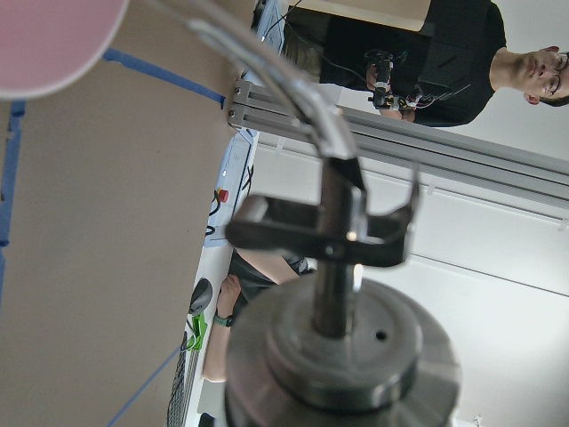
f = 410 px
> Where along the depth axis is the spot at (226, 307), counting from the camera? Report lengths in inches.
52.2
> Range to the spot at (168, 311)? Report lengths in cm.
58.1
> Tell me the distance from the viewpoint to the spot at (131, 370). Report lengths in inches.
19.7
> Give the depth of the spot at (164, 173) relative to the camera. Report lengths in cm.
44.4
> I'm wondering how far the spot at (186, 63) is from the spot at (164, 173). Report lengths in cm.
11.6
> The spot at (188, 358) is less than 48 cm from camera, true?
no
